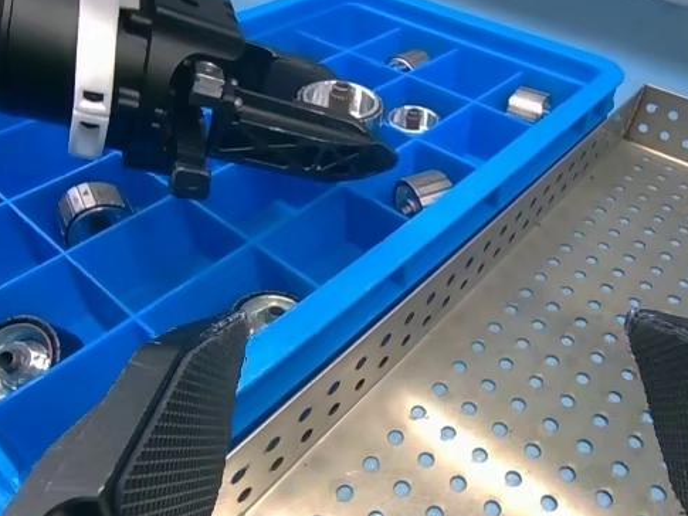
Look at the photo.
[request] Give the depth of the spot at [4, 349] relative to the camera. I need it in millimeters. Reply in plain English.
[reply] The depth of the spot at [4, 349] is 211 mm.
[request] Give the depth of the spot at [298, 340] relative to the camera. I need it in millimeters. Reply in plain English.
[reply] The depth of the spot at [298, 340] is 189 mm.
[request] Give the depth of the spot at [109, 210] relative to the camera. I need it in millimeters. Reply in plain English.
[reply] The depth of the spot at [109, 210] is 270 mm.
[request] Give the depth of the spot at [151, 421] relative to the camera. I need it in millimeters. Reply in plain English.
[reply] The depth of the spot at [151, 421] is 67 mm.
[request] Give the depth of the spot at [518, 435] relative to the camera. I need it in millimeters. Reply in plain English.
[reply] The depth of the spot at [518, 435] is 223 mm.
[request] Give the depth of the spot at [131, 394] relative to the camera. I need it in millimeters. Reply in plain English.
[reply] The depth of the spot at [131, 394] is 71 mm.
